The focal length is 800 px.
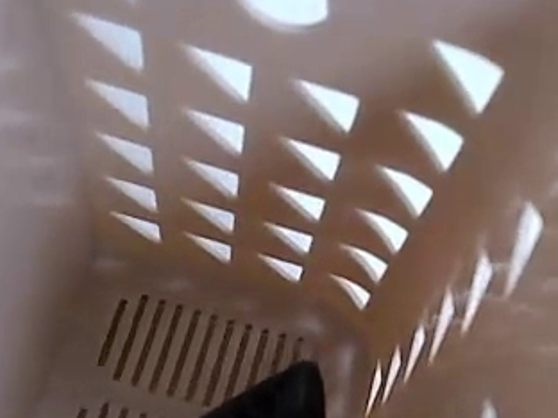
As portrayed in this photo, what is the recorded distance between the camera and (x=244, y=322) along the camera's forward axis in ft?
0.657

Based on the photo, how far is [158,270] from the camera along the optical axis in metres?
0.204

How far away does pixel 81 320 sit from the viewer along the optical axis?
199 mm

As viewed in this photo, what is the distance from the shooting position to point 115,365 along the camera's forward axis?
197 mm

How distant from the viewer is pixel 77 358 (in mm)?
197

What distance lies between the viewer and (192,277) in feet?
0.667

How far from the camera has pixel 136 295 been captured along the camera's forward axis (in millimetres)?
202

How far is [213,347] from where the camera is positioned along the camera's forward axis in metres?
0.199
